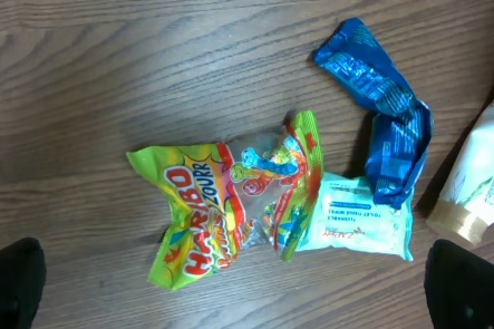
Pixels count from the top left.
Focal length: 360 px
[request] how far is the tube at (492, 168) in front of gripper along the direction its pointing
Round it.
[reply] The tube at (492, 168) is 9 in ahead.
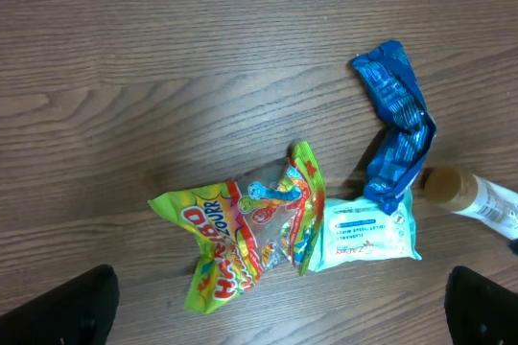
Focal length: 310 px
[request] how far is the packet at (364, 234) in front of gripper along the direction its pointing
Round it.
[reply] The packet at (364, 234) is 8 in ahead.
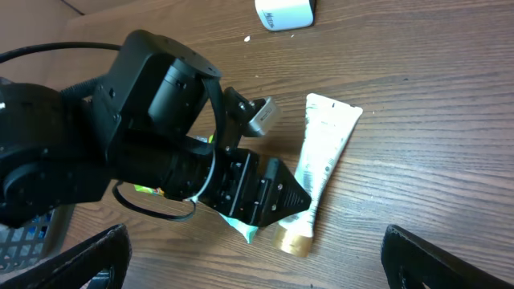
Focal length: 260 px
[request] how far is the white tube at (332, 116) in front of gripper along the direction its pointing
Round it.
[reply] The white tube at (332, 116) is 10 in ahead.
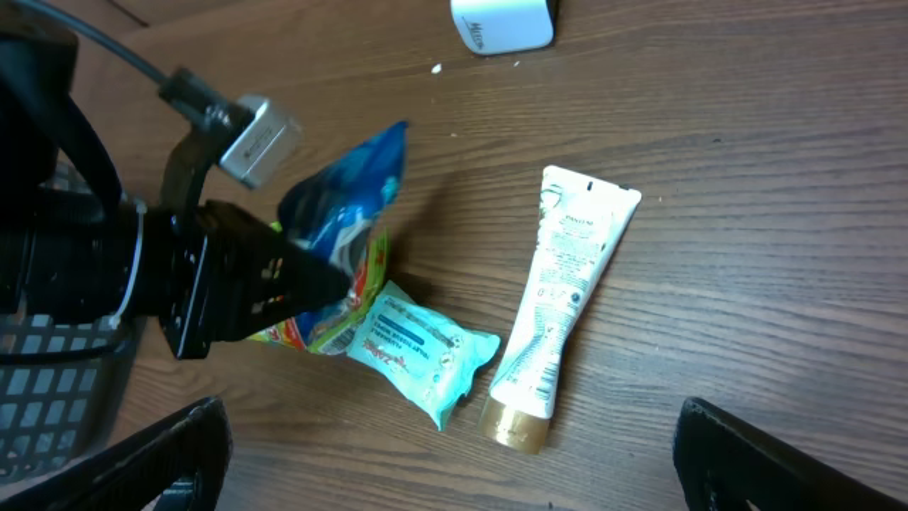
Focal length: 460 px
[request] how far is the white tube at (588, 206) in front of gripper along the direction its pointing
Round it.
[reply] The white tube at (588, 206) is 10 in ahead.
